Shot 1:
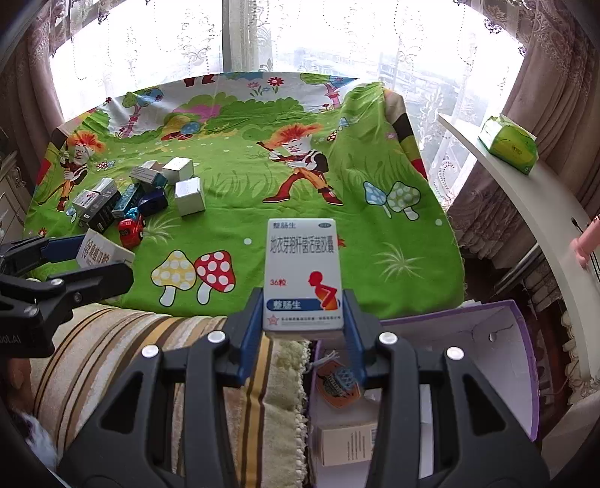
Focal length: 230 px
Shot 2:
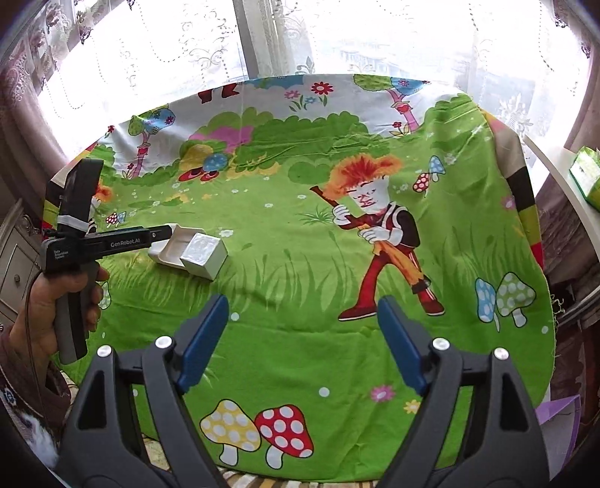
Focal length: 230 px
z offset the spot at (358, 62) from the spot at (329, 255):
10.9 cm
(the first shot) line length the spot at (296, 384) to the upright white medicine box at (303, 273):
9.7 cm
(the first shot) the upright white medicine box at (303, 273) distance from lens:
11.6 cm
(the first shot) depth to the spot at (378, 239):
28.7 cm
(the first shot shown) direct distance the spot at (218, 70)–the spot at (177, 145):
30.5 cm
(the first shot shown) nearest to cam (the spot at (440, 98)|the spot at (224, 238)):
The spot at (224, 238)
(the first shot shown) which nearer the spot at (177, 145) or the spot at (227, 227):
The spot at (227, 227)
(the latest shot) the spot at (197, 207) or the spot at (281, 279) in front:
The spot at (281, 279)
